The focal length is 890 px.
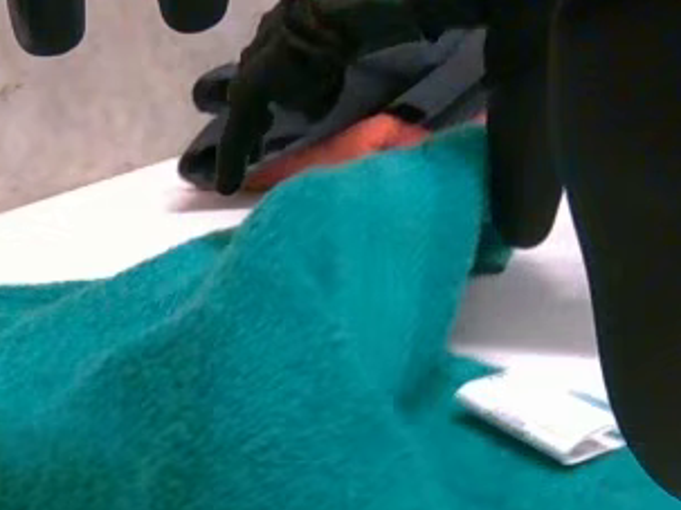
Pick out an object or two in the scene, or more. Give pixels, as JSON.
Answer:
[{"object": "label", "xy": [538, 416]}]

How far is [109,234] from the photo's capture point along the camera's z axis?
0.630m

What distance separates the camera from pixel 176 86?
0.998 m

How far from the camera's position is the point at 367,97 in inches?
23.61

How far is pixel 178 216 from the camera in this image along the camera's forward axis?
656 mm

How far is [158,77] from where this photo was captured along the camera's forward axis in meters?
0.975

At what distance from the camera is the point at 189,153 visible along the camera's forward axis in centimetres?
63.5

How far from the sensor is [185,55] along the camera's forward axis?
3.307 feet

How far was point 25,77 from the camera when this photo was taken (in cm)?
83.4
